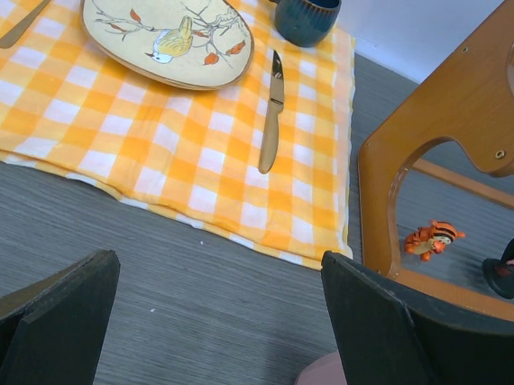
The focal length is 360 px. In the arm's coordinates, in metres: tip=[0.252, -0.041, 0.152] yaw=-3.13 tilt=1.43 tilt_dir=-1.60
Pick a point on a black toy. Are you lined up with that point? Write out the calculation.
Black toy: pixel (498, 270)
Spot straight below the gripper: (160, 335)
Error right in the picture ≈ 0.352 m
Error up in the picture ≈ 0.085 m
Picture right, in the arm's axes = (cos(yaw), sin(yaw)) = (cos(-3.13), sin(-3.13)) = (-1.000, -0.012)
Picture up, in the arm's axes = (-sin(yaw), cos(yaw)) = (0.012, -1.000)
Move = error right * picture right + error up * picture up = 0.352 * (-1.000, -0.012) + 0.085 * (0.012, -1.000) = (-0.351, -0.089) m
New position = tip + move = (0.252, -0.041) + (-0.351, -0.089) = (-0.099, -0.130) m
Length of the move = sqrt((-0.351)^2 + (-0.089)^2) = 0.362 m
Lined up (within 0.02 m)? 0.362 >= 0.02, so no
